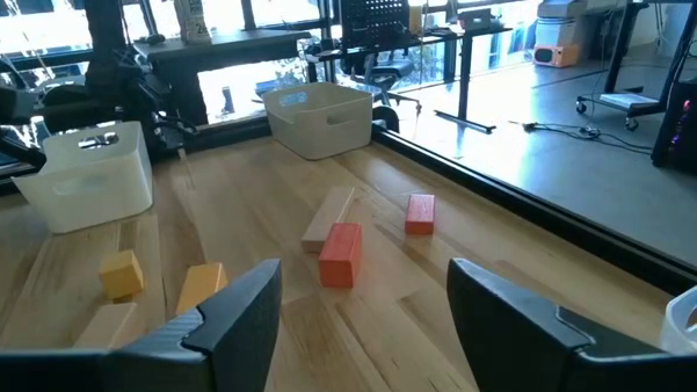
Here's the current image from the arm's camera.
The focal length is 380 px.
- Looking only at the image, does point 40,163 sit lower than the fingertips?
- No.
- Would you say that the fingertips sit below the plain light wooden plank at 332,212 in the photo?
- Yes.
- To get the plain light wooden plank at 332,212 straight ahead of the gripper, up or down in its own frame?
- Down.
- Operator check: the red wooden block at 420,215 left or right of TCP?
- Right.
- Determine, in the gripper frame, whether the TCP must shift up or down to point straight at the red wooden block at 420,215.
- Down.
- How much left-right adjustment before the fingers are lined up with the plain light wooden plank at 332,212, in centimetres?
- 1.3 cm left.
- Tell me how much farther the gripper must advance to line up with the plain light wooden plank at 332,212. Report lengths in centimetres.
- 30.4 cm.
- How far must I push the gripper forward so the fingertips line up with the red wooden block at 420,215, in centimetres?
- 28.0 cm.
